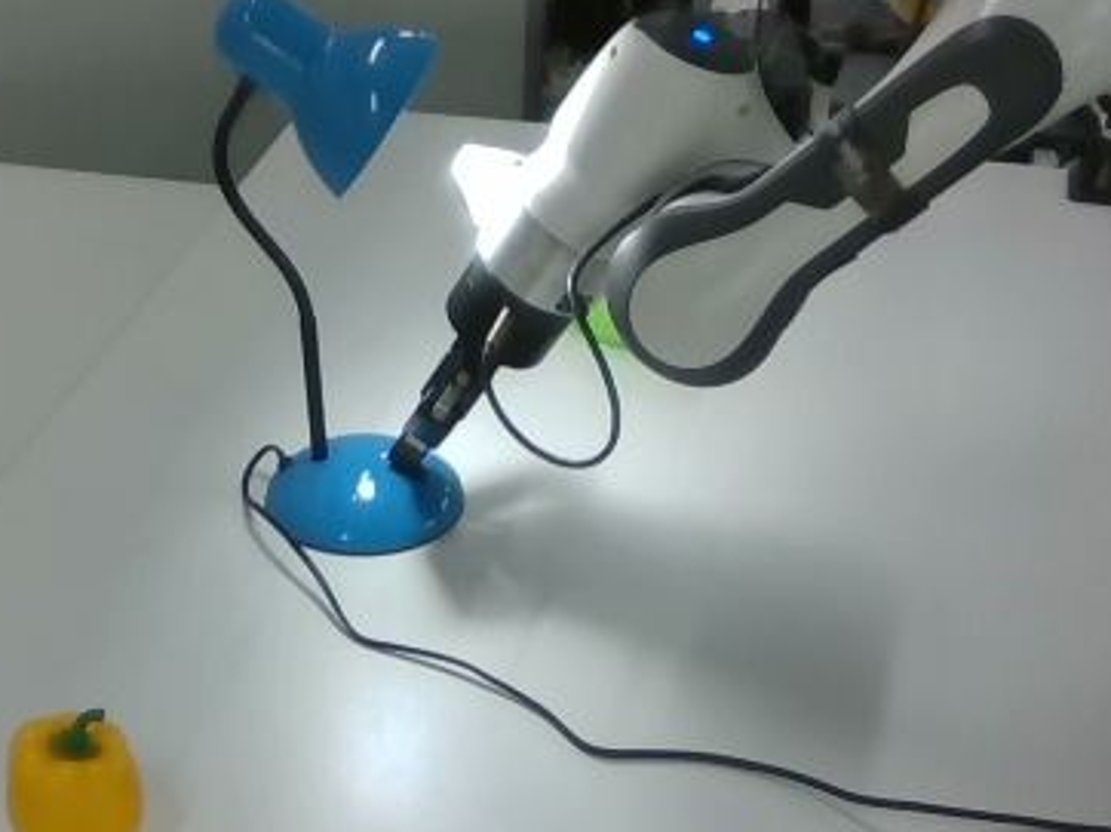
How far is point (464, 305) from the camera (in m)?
1.174
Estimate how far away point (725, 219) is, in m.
0.986
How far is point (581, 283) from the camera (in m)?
1.128
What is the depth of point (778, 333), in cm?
100.6
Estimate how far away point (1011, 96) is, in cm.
91.3
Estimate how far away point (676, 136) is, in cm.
105.1
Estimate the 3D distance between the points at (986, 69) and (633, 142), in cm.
20.6
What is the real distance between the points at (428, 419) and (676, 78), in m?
0.268
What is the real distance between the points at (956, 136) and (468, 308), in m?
0.331
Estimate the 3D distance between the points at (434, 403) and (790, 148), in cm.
26.5
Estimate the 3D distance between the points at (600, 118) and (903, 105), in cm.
18.7
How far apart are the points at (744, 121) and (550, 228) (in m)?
0.125
